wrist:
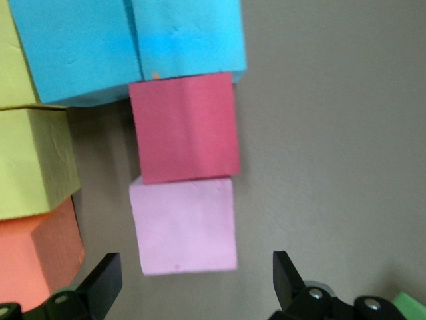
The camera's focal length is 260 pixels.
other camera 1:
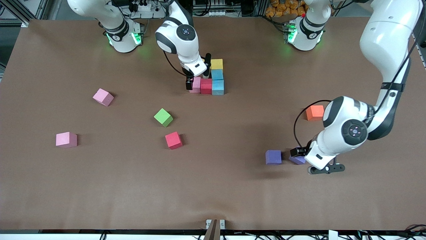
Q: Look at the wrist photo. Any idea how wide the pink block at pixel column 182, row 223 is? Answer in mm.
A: About 62 millimeters.
